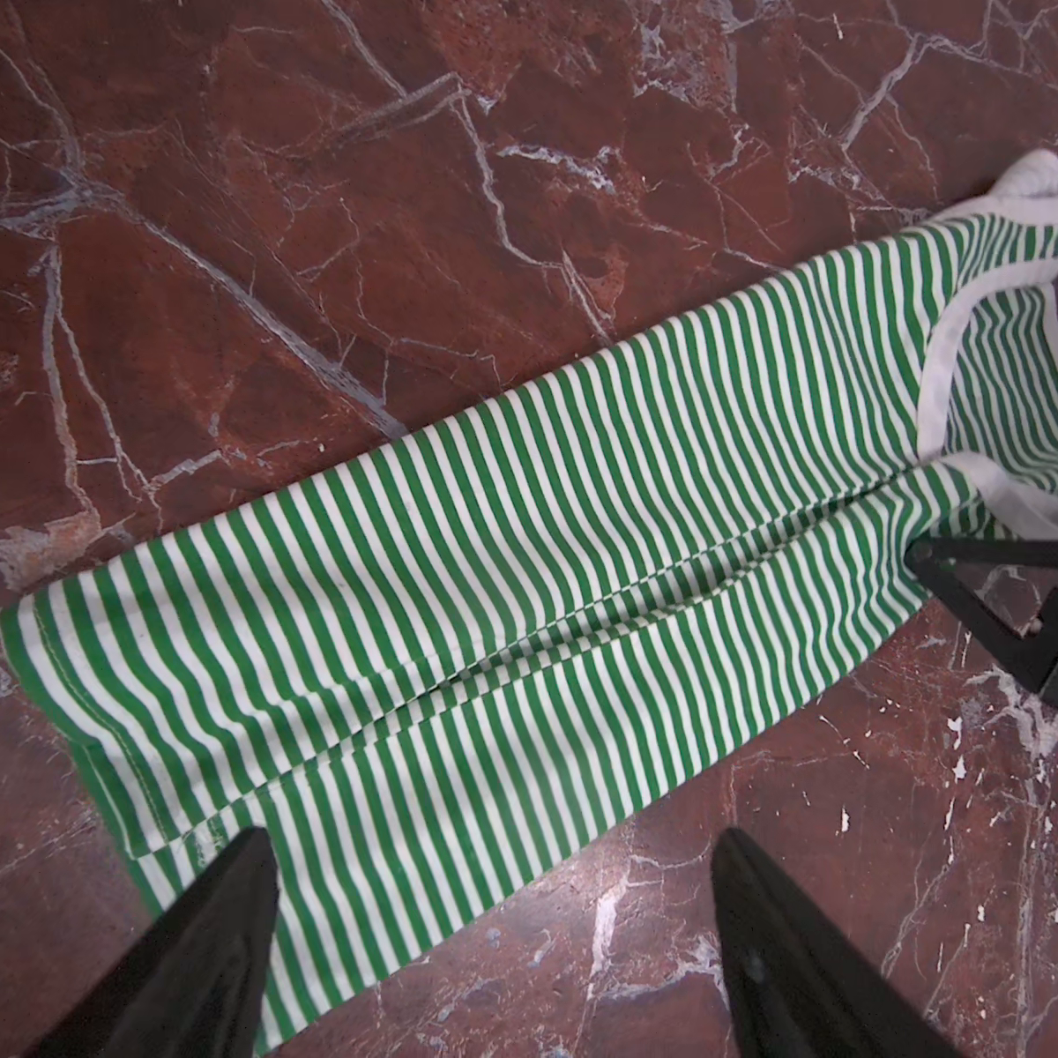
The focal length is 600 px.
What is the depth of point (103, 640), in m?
0.205
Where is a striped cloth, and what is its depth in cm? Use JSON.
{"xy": [419, 666], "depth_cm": 23.5}
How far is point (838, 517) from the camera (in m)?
0.290
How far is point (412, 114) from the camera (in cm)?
24.5
